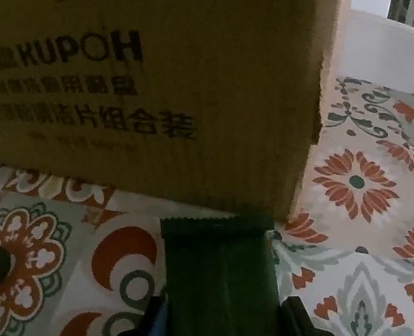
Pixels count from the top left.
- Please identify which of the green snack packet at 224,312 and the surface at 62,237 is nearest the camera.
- The green snack packet at 224,312.
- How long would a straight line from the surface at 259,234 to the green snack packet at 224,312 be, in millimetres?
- Roughly 37 millimetres.
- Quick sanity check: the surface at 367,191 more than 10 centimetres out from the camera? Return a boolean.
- True
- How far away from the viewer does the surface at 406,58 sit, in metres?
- Roughly 0.311 metres.
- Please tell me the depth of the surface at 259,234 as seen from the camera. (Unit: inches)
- Roughly 5.0 inches.
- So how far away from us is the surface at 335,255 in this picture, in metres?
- Roughly 0.135 metres.
